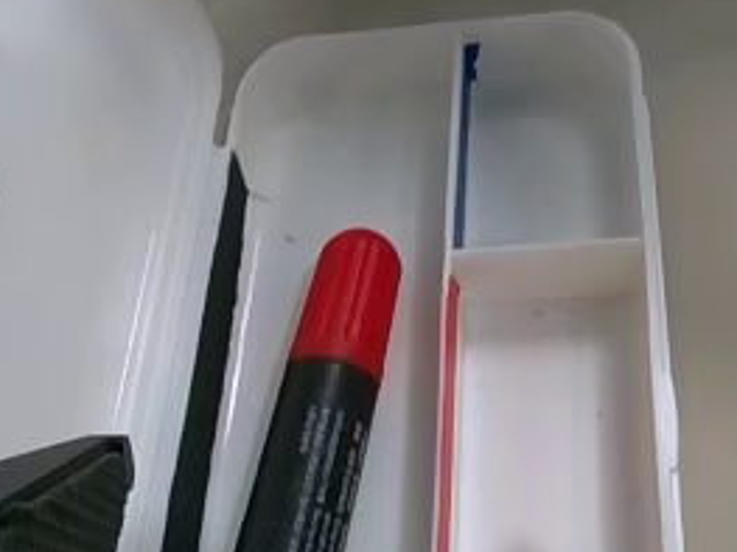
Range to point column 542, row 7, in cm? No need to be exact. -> 25
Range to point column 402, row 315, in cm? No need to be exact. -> 22
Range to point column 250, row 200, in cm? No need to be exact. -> 24
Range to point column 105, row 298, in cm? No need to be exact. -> 20
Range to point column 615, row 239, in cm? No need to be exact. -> 20
